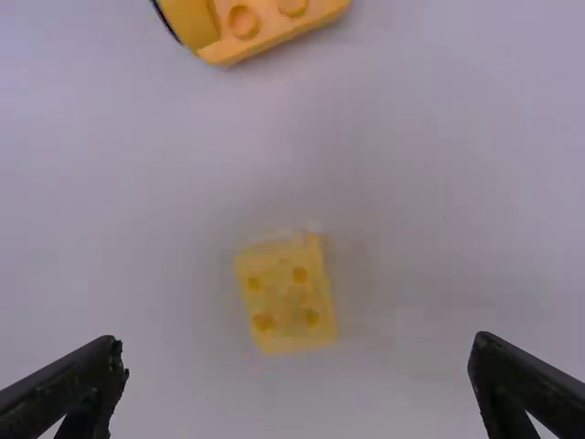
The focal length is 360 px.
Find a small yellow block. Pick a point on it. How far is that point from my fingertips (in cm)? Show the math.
Where the fingertips would meet: at (296, 355), depth ≈ 9.5 cm
Small yellow block: at (284, 293), depth ≈ 13.0 cm
Forward = object depth - fingertip depth = 13.0 - 9.5 = 3.5 cm
Right of the fingertips ≈ -0.4 cm
Down from the fingertips ≈ -1.0 cm
Distance = sqrt(forward^2 + right^2 + down^2) = sqrt(3.5^2 + (-0.4)^2 + (-1.0)^2) = 3.7 cm
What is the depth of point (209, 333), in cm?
16.0
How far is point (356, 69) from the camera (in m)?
0.13
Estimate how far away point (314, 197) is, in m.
0.14
